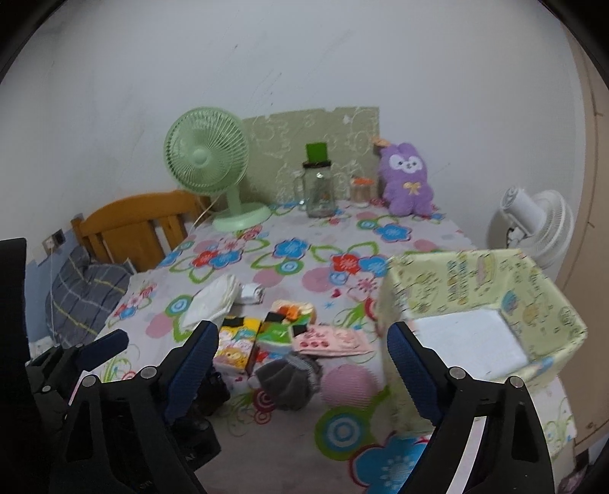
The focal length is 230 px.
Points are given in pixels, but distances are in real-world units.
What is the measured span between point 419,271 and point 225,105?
2.245ft

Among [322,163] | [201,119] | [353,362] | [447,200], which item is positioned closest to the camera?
[353,362]

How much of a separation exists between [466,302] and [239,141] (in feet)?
1.635

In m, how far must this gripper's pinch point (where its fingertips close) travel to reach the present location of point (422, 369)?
0.071

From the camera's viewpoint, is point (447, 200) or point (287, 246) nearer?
point (287, 246)

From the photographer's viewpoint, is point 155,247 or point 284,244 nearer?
point 284,244

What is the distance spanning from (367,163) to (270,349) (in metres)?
0.578

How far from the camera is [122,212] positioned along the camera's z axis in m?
0.755

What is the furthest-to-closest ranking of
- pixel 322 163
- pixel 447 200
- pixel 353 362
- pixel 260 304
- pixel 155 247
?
pixel 155 247 > pixel 447 200 > pixel 322 163 > pixel 260 304 > pixel 353 362

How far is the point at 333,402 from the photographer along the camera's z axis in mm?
196

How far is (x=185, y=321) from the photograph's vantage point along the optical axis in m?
0.294

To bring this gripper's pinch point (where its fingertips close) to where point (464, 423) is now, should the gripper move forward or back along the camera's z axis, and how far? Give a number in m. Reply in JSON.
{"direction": "back", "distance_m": 0.086}

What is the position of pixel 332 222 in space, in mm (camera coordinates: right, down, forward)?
(70, -89, 550)

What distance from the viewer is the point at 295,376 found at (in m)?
0.195

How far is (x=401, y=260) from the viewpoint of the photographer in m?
0.214

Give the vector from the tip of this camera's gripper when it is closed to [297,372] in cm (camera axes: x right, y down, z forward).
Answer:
(-0.5, 6.6, 6.8)

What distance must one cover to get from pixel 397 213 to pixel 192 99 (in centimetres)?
70.0

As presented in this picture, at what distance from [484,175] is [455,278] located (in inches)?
24.86

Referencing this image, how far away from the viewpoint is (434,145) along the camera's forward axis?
55.7cm

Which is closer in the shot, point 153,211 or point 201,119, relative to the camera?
point 201,119

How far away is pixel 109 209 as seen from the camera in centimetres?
75.5

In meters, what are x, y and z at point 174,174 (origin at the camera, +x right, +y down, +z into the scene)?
(-0.309, -0.207, 0.480)

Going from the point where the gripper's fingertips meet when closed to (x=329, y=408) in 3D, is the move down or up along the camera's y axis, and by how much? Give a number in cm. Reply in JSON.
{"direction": "down", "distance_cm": 10.5}

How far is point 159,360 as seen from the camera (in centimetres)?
25.2

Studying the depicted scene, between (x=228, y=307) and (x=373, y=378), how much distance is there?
0.629 ft

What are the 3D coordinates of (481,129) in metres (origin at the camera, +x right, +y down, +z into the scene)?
(0.563, -0.412, 0.488)

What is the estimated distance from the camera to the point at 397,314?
17.3 cm
